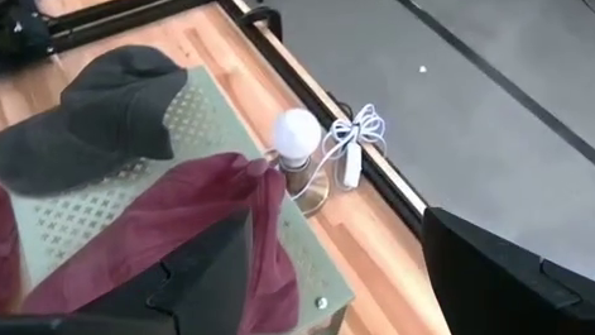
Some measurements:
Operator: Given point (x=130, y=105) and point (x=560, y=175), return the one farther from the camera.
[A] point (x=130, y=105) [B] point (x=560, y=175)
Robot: B
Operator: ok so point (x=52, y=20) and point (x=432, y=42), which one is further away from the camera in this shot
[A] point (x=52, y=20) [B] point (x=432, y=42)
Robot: B
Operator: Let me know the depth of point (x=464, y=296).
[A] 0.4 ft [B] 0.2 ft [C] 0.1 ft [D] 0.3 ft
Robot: D
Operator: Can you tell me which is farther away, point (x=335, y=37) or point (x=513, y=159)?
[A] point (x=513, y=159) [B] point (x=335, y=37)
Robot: B
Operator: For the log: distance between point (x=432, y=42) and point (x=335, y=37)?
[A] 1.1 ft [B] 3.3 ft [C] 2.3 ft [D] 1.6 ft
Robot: D
